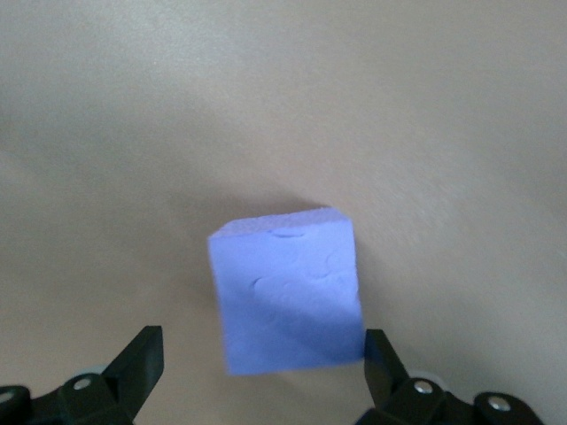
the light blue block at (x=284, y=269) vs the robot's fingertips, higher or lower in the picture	Higher.
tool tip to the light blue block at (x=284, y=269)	0.05 meters.
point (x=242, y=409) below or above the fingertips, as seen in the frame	Below.
